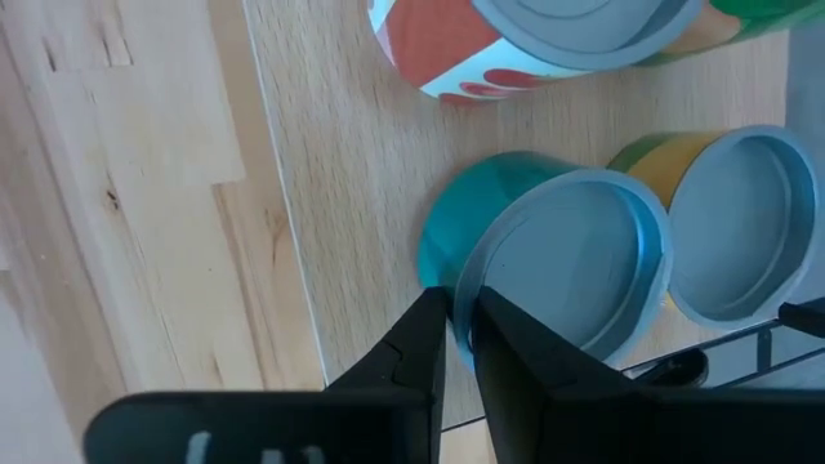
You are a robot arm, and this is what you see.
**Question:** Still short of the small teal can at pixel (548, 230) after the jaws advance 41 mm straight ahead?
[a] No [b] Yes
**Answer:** a

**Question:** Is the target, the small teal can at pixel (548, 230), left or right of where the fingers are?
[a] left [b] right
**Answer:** b

